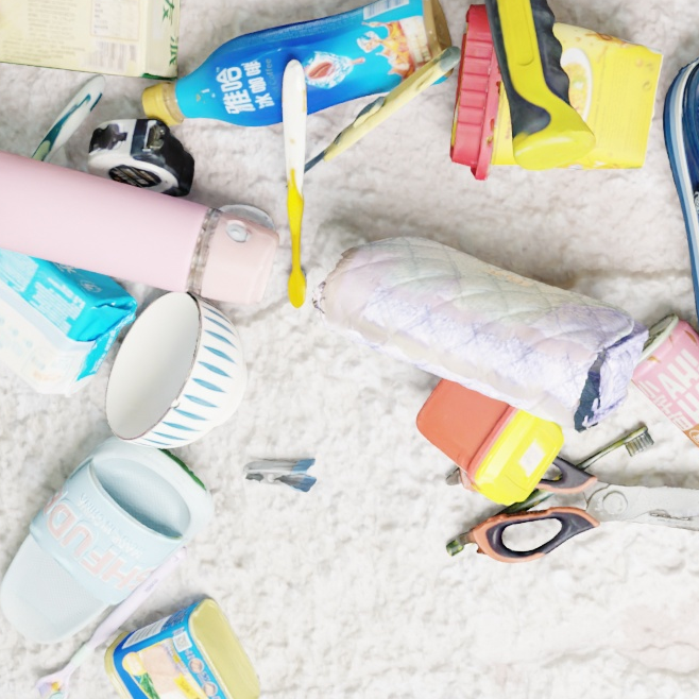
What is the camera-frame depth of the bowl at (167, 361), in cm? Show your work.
Opposite edges: (173, 292), (173, 449)
Actual size parallel to the image plane: about 11.6 cm
Apparent size = 449 - 292 = 157 px
Focal length: about 970 px
Depth = focal length * actual size / apparent size = 970 * 11.6 / 157 = 71.7 cm
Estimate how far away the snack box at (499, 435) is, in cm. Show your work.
Opposite edges: (416, 418), (547, 472)
Actual size parallel to the image plane: about 10.1 cm
Apparent size = sqrt((547 - 416)^2 + (472 - 418)^2) = 142 px
Depth = focal length * actual size / apparent size = 970 * 10.1 / 142 = 69.0 cm
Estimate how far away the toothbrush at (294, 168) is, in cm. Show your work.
Opposite edges: (294, 59), (294, 307)
Actual size parallel to the image plane: about 17.6 cm
Apparent size = 307 - 59 = 248 px
Depth = focal length * actual size / apparent size = 970 * 17.6 / 248 = 68.8 cm
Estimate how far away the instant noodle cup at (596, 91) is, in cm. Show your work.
Opposite edges: (455, 92), (655, 91)
Actual size parallel to the image plane: about 13.2 cm
Apparent size = sqrt((655 - 455)^2 + (92 - 91)^2) = 200 px
Depth = focal length * actual size / apparent size = 970 * 13.2 / 200 = 64.0 cm
